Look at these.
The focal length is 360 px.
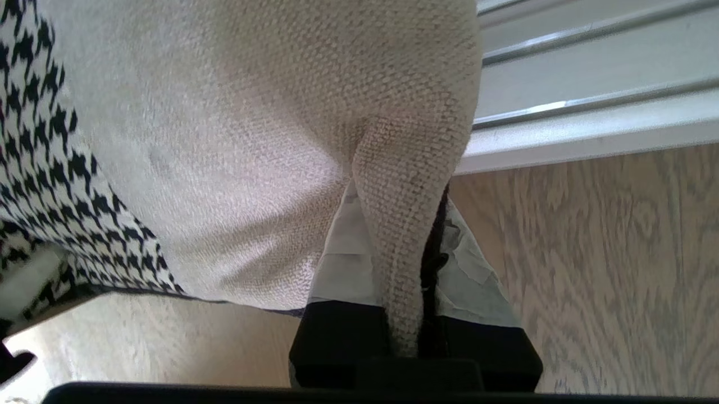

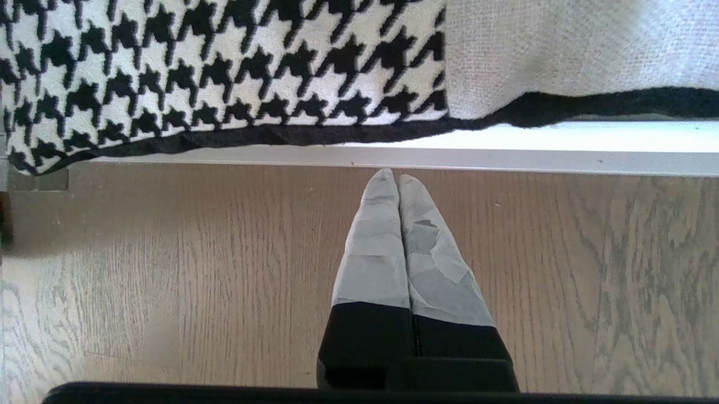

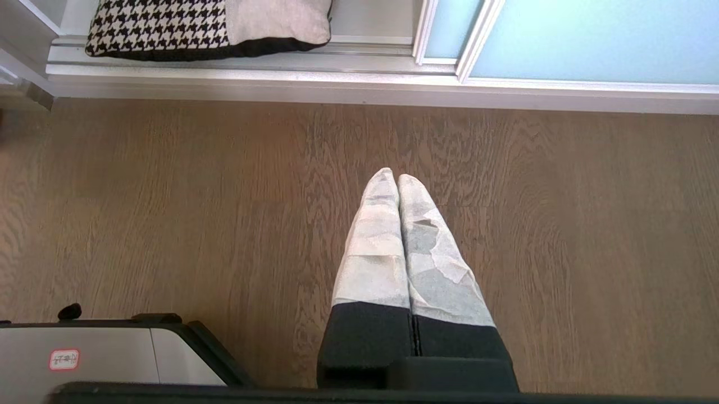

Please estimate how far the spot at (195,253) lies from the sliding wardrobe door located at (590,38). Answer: 0.781 m.
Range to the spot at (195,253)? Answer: 0.686 m.
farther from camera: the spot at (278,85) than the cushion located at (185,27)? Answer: Yes.
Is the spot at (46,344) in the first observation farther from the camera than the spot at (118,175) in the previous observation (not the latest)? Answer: Yes.
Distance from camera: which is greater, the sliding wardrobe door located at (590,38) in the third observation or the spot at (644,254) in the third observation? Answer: The spot at (644,254) in the third observation.
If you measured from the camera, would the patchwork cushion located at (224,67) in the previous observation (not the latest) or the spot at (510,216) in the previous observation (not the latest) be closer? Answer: The patchwork cushion located at (224,67) in the previous observation (not the latest).
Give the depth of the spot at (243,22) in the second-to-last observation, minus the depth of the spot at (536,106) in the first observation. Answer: -0.091 m.
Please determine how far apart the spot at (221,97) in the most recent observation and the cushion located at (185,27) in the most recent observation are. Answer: 0.169 m.
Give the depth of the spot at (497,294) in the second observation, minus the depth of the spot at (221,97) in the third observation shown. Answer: -0.460 m.
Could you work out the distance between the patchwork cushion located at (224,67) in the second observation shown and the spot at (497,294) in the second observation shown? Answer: 0.261 m.
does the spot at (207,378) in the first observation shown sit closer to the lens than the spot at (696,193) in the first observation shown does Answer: No.
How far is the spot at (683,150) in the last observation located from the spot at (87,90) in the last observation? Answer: 1.238 m.
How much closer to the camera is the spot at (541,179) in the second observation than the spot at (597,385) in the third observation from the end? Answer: 0.044 m.
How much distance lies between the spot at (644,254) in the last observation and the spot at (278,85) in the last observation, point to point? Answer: 0.786 m.
